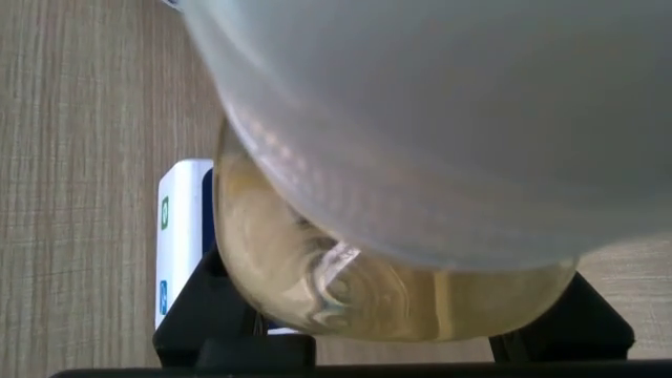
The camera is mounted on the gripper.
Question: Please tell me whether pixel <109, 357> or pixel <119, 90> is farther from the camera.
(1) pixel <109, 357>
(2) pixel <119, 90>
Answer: (2) pixel <119, 90>

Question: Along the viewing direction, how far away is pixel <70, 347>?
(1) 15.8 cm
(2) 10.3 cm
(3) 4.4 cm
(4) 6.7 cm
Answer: (1) 15.8 cm

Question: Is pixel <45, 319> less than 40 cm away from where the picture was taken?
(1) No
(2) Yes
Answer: (2) Yes

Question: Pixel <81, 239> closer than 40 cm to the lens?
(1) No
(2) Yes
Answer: (2) Yes

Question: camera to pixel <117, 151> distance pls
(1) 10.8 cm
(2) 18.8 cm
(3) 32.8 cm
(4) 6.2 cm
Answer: (2) 18.8 cm

